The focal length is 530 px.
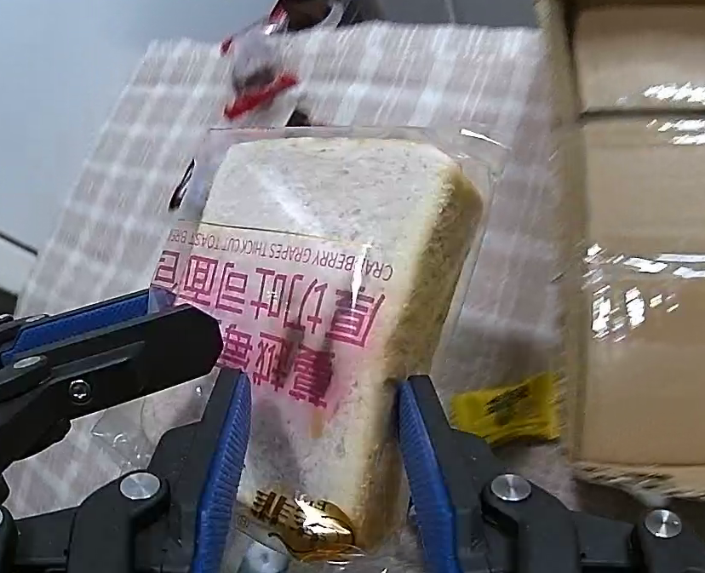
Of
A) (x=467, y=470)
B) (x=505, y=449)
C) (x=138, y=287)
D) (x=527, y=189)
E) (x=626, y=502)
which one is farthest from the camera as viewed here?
(x=138, y=287)

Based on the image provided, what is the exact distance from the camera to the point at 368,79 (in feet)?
1.00

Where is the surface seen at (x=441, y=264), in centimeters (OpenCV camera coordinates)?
(2.1, -0.5, 12.2)

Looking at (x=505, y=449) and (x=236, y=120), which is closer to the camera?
(x=505, y=449)

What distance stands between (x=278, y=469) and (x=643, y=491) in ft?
0.33

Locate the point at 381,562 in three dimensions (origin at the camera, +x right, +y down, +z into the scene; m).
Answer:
(0.014, 0.121, 0.207)

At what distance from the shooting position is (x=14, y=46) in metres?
0.34

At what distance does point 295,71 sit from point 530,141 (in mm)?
171

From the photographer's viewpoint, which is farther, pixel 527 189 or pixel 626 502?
pixel 527 189

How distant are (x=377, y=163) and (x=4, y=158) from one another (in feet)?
1.29

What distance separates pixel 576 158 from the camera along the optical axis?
8.15 inches

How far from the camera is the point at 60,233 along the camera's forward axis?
1.291 ft

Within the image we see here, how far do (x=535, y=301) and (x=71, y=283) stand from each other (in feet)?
1.07

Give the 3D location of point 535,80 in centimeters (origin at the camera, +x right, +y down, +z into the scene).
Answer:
(10.0, -10.9, 25.6)

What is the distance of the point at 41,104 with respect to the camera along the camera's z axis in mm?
380

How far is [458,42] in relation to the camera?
0.29 m

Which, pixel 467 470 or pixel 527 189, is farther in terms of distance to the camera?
pixel 527 189

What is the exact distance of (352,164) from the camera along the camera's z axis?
12.8 centimetres

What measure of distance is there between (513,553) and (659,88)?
24.1 centimetres

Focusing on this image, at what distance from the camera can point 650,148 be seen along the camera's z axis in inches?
8.37

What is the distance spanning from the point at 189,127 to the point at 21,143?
16.4 cm

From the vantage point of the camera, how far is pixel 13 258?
1.283ft

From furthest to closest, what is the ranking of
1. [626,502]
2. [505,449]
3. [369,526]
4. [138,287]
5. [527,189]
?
[138,287], [527,189], [505,449], [626,502], [369,526]
